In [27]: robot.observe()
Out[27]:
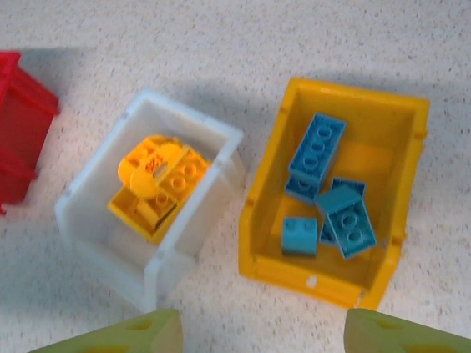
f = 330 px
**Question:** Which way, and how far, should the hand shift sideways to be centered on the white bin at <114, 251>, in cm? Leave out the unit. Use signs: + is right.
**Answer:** -15.5

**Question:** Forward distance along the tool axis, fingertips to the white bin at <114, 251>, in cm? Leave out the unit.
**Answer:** 22.0

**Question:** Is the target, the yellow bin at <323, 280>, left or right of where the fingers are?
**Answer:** right

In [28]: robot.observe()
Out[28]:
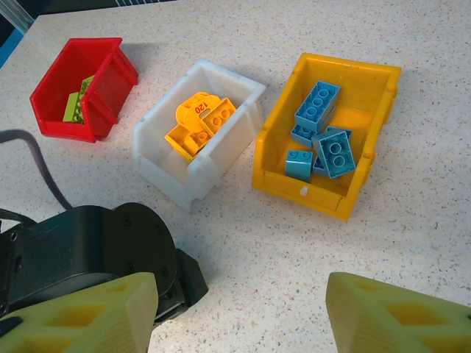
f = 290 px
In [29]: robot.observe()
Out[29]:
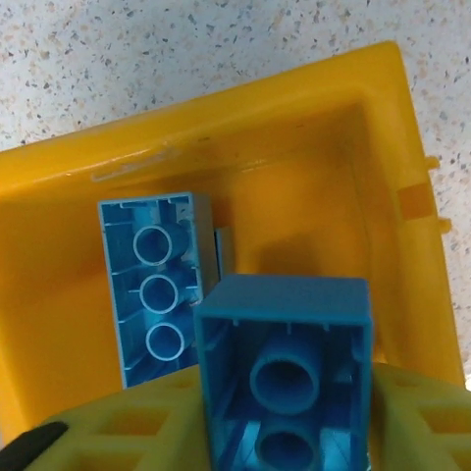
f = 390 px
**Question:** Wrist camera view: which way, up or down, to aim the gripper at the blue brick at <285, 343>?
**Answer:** up

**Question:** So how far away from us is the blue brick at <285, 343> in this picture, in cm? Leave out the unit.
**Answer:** 7.6

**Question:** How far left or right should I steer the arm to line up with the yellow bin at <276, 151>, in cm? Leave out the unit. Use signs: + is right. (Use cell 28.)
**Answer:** 4.8

